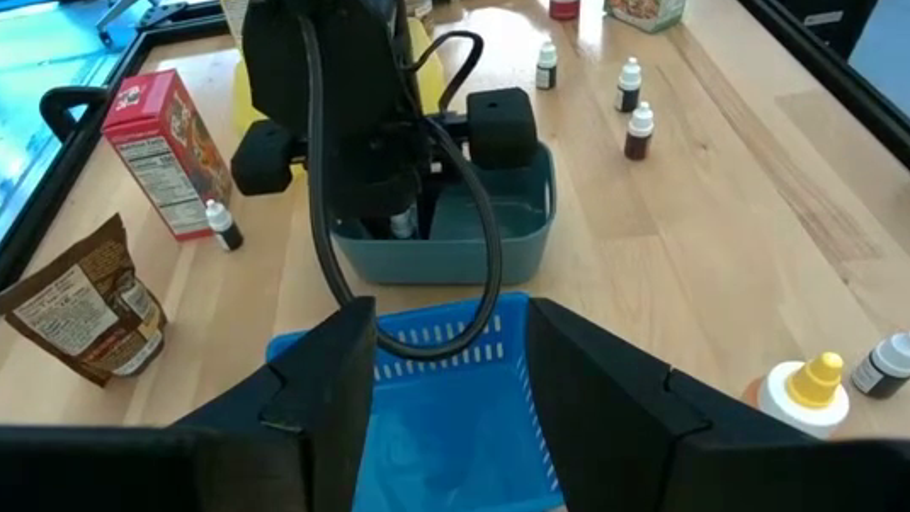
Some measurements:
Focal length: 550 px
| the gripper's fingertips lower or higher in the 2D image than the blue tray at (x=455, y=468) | higher |
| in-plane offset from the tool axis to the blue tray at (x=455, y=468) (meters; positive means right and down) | [+0.021, +0.177] |
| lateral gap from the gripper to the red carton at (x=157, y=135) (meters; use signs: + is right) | -0.185 |
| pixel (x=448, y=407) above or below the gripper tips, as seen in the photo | below |
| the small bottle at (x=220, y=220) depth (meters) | 0.432 |
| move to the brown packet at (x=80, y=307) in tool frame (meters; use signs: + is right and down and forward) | [-0.207, +0.108, +0.203] |
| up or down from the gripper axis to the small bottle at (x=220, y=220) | down |
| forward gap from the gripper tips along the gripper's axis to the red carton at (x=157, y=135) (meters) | 0.296 |
